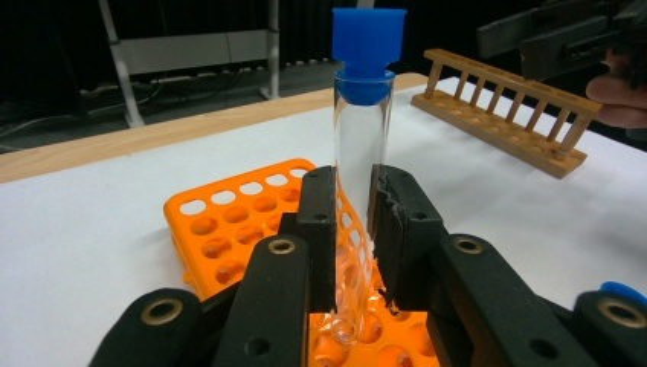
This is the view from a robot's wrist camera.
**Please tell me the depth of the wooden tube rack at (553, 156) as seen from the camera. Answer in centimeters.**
approximately 41 cm

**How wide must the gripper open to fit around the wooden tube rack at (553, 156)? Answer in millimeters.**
approximately 91 mm

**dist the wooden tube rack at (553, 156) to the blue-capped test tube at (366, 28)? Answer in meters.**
approximately 0.44 m

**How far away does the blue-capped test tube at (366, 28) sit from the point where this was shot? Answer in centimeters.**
approximately 6 cm

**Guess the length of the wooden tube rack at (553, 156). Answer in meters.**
approximately 0.22 m

